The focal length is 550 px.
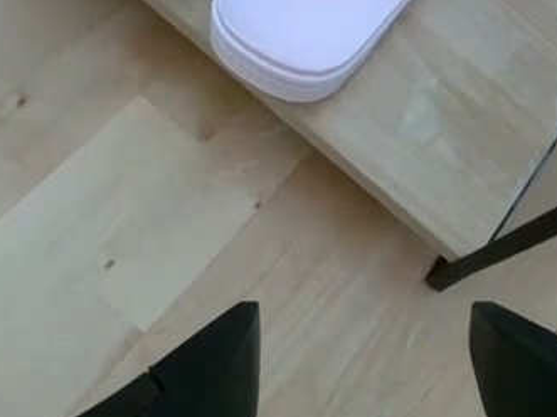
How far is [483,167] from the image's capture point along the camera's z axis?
0.971 feet

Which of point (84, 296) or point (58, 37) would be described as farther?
point (58, 37)

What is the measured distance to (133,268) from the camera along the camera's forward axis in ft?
0.964

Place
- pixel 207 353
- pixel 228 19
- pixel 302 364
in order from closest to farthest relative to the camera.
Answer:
pixel 207 353, pixel 228 19, pixel 302 364

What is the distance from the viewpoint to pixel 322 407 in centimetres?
29.0

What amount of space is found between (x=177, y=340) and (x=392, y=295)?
4.94 inches

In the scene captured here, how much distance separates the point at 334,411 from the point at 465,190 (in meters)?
0.138

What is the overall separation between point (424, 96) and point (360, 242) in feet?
0.301

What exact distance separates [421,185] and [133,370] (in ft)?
0.575

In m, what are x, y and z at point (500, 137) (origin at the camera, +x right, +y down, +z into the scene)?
(0.127, -0.041, 0.303)

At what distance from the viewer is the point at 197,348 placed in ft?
0.271

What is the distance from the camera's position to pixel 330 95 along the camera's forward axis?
0.926ft

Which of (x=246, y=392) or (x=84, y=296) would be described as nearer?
(x=246, y=392)

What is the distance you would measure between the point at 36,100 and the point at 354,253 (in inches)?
7.79

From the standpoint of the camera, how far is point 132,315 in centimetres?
28.6

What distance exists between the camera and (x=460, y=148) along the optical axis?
29.5 cm

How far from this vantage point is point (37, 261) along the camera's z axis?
28.5 centimetres

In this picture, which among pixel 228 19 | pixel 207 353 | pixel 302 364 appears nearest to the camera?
pixel 207 353

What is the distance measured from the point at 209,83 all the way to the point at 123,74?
0.161 ft

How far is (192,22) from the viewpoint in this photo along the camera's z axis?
0.289 m

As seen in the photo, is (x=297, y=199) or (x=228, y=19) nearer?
(x=228, y=19)

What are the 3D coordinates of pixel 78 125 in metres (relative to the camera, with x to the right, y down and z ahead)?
(-0.110, -0.046, 0.312)

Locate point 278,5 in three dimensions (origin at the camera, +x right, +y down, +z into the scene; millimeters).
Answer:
(0, -100, 274)
